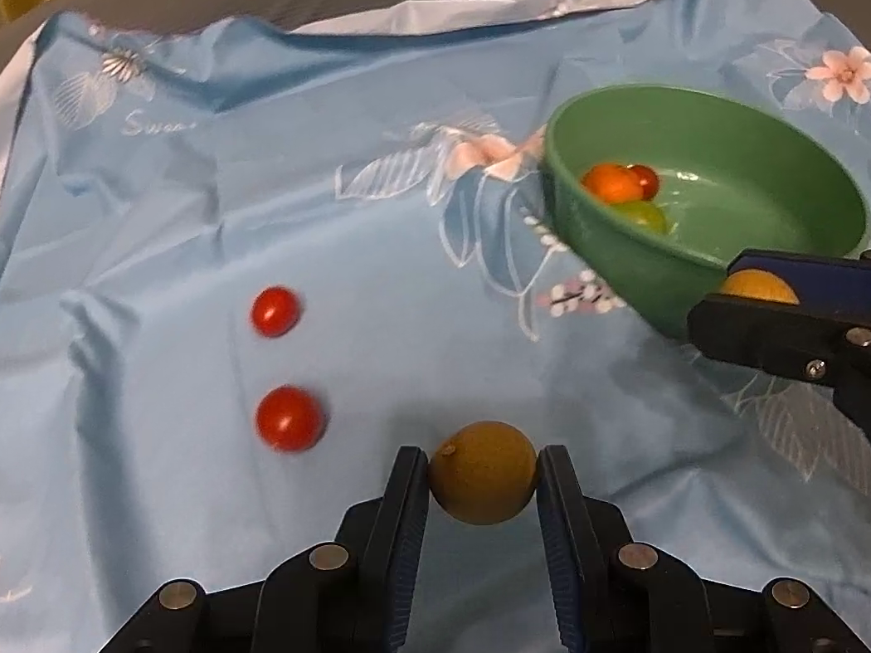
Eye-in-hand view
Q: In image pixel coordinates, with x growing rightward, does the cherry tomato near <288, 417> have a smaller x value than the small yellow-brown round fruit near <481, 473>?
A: yes
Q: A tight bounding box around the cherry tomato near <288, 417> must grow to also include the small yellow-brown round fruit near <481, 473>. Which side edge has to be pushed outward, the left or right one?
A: right
